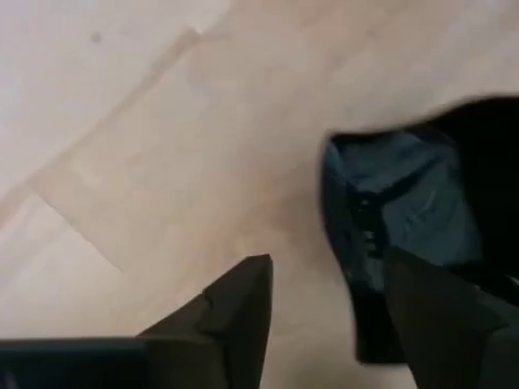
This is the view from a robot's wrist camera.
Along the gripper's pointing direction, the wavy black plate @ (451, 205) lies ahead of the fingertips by 3.2 cm.
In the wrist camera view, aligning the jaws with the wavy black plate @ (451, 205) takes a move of 5.3 cm right and 0.6 cm up.
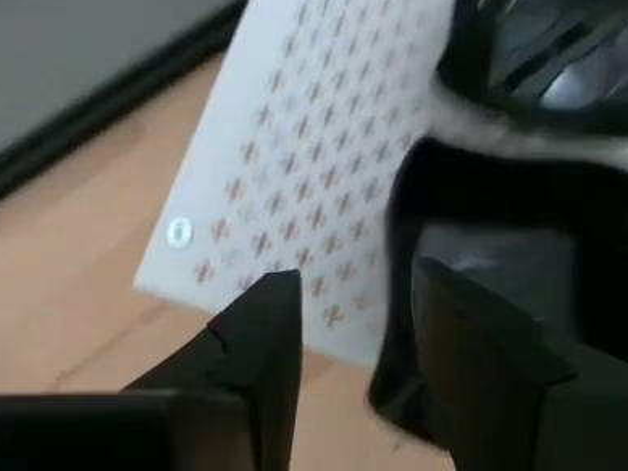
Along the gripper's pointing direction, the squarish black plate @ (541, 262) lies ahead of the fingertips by 4.8 cm.
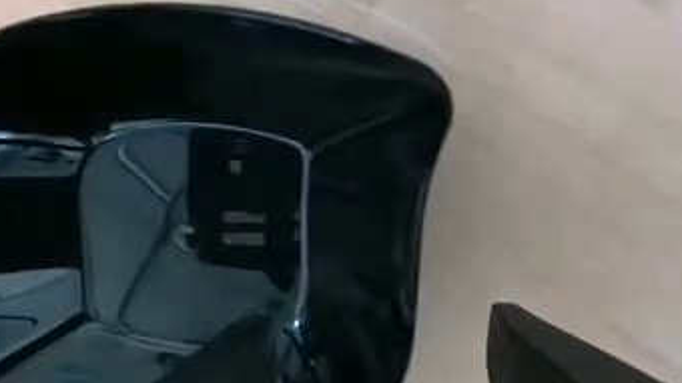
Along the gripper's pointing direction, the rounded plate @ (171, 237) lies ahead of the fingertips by 0.6 cm.
